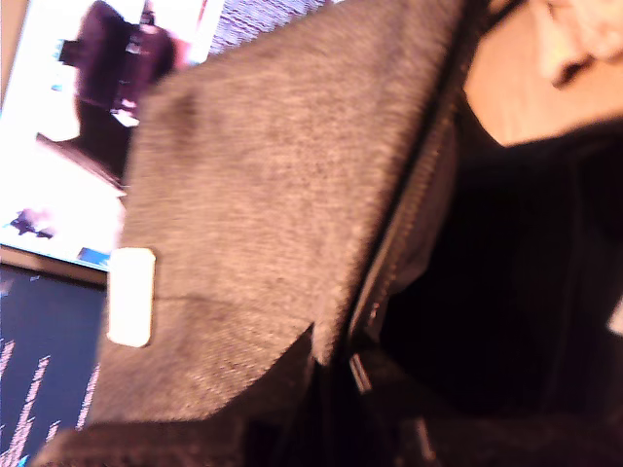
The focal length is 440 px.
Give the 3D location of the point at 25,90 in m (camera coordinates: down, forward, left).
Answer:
(-0.152, 0.453, 0.300)

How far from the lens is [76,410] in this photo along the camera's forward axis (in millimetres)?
469

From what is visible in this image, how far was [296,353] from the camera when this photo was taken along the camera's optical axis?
107 millimetres

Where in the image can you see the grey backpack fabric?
(263, 214)

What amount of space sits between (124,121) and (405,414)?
19.40 inches

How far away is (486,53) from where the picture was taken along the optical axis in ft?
1.515

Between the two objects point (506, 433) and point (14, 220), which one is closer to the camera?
point (506, 433)

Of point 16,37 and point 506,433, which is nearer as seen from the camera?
point 506,433

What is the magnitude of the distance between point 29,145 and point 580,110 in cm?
52.2

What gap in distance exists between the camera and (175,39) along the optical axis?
48.2 centimetres

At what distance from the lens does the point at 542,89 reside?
0.382m

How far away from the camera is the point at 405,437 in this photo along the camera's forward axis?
0.214ft

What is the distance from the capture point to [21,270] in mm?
486

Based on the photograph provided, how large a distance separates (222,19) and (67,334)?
0.386 meters

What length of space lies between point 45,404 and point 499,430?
1.735ft

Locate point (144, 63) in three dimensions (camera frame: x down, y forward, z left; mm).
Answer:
(-189, 479, 188)

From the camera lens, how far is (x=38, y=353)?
0.469 metres

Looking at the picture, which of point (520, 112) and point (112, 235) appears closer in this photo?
point (520, 112)
